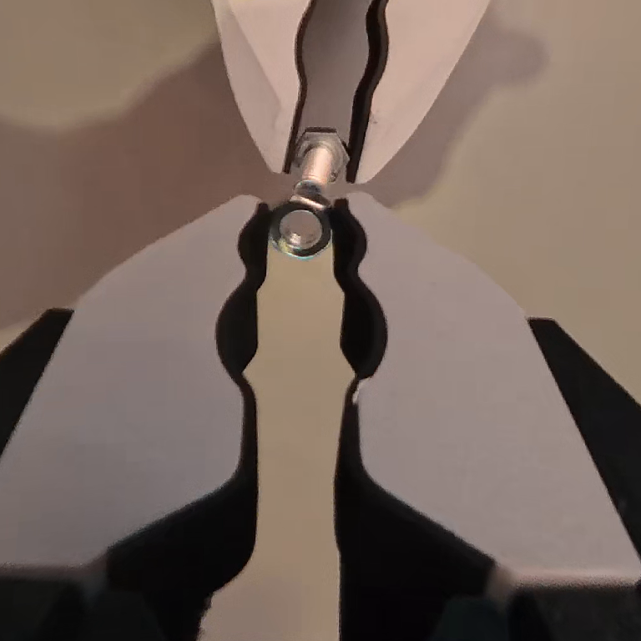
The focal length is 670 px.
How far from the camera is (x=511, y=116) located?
30.8 centimetres

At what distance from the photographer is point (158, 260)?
0.104m

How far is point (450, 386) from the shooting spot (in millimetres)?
85

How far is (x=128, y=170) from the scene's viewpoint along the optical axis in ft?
1.068

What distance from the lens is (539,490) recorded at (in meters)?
0.074
